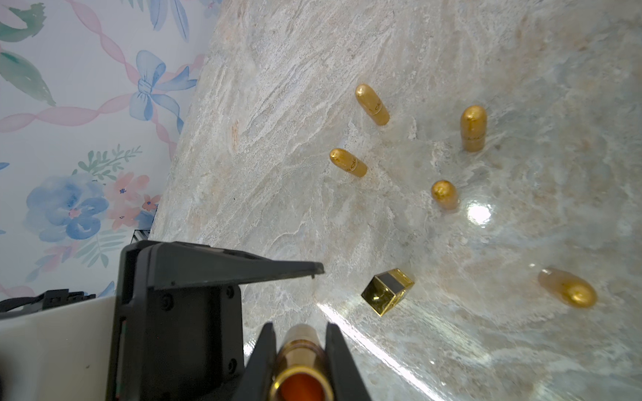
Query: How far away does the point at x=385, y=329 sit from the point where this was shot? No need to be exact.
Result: 28 centimeters
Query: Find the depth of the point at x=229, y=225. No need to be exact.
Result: 43 centimeters
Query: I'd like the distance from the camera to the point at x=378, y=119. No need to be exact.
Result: 29 centimeters
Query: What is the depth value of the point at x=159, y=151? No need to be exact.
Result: 59 centimeters
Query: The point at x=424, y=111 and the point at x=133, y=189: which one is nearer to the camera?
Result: the point at x=424, y=111
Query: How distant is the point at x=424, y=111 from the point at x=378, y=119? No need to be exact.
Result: 5 centimeters
